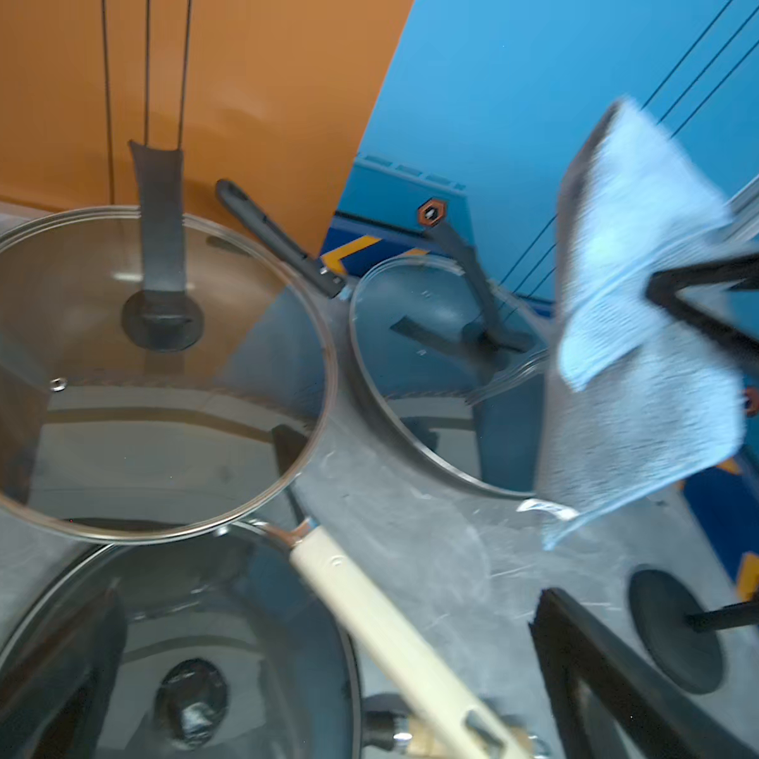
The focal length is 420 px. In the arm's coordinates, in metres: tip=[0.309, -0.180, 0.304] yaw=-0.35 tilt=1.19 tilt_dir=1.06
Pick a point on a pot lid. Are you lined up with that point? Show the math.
Pot lid: pixel (214, 586)
Where the gripper would land if it went straight down: (192, 697)
Offset right in the image ~ 0.012 m
Offset up in the image ~ 0.073 m
Image right, in the arm's axes = (cos(yaw), sin(yaw)) = (cos(-0.35), sin(-0.35)) = (0.939, -0.343)
Image up, in the arm's axes = (-sin(yaw), cos(yaw)) = (0.343, 0.939)
Move = offset right * image right + offset up * image up = 0.012 * (0.939, -0.343) + 0.073 * (0.343, 0.939) = (0.036, 0.064) m
Target = tip + move = (0.309, -0.180) + (0.036, 0.064) = (0.345, -0.116) m
Distance to move = sqrt(0.036**2 + 0.064**2) = 0.073 m
Lined up (within 0.02 m)? 0.073 >= 0.02, so no
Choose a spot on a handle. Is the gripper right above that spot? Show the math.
Handle: pixel (463, 720)
Where the gripper would land if it went straight down: (192, 697)
Offset right in the image ~ 0.148 m
Offset up in the image ~ -0.011 m
Image right, in the arm's axes = (cos(yaw), sin(yaw)) = (cos(-0.35), sin(-0.35)) = (0.939, -0.343)
Image up, in the arm's axes = (-sin(yaw), cos(yaw)) = (0.343, 0.939)
Move = offset right * image right + offset up * image up = 0.148 * (0.939, -0.343) + (-0.011) * (0.343, 0.939) = (0.135, -0.061) m
Target = tip + move = (0.309, -0.180) + (0.135, -0.061) = (0.444, -0.241) m
Distance to move = sqrt(0.135**2 + (-0.061)**2) = 0.148 m
Lined up (within 0.02 m)? 0.148 >= 0.02, so no
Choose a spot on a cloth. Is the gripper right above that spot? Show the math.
Cloth: pixel (644, 391)
Where the gripper would land if it went straight down: (192, 697)
Offset right in the image ~ 0.185 m
Offset up in the image ~ 0.118 m
Image right, in the arm's axes = (cos(yaw), sin(yaw)) = (cos(-0.35), sin(-0.35)) = (0.939, -0.343)
Image up, in the arm's axes = (-sin(yaw), cos(yaw)) = (0.343, 0.939)
Move = offset right * image right + offset up * image up = 0.185 * (0.939, -0.343) + 0.118 * (0.343, 0.939) = (0.214, 0.047) m
Target = tip + move = (0.309, -0.180) + (0.214, 0.047) = (0.523, -0.133) m
Distance to move = sqrt(0.214**2 + 0.047**2) = 0.219 m
Lined up (within 0.02 m)? 0.219 >= 0.02, so no
